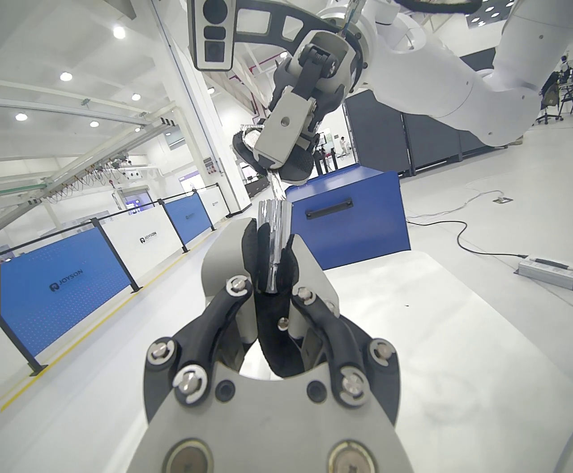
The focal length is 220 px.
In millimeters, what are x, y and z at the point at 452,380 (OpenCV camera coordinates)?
(230, 179, 257)

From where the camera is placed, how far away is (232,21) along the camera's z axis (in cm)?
15.7

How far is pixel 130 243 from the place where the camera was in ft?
10.880

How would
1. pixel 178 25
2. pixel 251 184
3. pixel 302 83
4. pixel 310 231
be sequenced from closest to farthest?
pixel 302 83 → pixel 310 231 → pixel 178 25 → pixel 251 184

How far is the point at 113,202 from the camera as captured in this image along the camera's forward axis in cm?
643.5

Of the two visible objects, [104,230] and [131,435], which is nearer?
[131,435]

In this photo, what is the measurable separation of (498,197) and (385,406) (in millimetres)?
2887

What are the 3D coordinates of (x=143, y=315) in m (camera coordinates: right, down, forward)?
(-1.429, 0.819, 2.292)

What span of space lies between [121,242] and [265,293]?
12.621ft

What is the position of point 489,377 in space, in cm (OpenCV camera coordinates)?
(26.8, 17.0, 24.0)

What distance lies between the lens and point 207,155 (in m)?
5.828

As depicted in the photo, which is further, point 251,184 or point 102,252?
point 251,184

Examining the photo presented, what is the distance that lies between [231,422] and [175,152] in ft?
25.302

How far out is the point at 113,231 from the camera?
10.169 ft

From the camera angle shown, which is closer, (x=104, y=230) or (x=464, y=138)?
(x=104, y=230)

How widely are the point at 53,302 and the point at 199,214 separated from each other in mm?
3522

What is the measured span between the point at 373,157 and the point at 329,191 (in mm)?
3818

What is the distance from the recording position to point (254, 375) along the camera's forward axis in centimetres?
35.2

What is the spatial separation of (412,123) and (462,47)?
3.645 metres

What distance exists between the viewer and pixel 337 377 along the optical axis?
6.0 cm

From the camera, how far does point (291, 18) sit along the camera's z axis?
184 millimetres

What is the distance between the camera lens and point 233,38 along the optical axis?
0.169 meters

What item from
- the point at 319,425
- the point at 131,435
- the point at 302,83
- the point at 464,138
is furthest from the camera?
the point at 464,138
